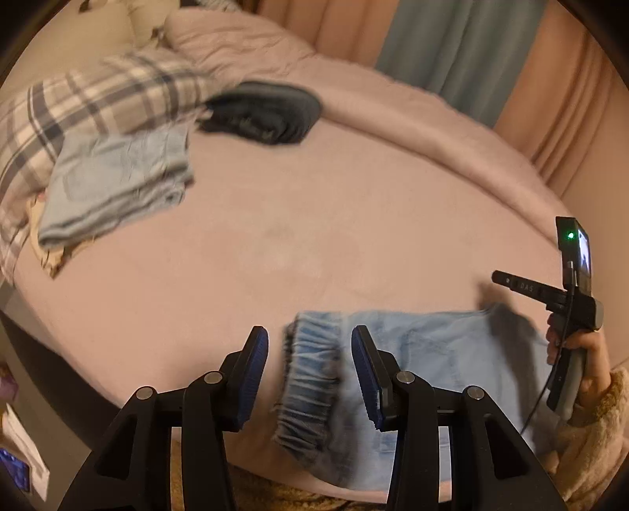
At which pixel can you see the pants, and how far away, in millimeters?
[432,361], 183 millimeters

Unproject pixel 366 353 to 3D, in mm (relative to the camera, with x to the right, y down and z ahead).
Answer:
(20, 31, 86)

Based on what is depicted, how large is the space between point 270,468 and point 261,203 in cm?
28.3

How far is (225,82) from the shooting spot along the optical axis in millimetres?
462

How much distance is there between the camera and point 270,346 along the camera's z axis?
19.5 cm

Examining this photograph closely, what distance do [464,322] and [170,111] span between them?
0.610m

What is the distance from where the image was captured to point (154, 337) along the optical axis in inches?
6.80

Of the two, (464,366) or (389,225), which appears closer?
(464,366)

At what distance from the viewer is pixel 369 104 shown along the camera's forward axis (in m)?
0.498

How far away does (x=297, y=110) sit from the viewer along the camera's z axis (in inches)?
14.61

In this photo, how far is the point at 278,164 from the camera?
36.0cm

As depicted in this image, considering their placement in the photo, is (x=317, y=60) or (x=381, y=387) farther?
(x=317, y=60)

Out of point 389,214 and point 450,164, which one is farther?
point 450,164

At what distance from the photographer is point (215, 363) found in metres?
0.175

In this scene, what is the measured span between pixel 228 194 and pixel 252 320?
17.7 cm

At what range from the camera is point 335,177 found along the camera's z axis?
0.373m

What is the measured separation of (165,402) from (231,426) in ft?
0.084

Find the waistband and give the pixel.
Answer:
[310,377]

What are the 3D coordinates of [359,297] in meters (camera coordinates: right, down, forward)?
(0.046, 0.028, 0.244)
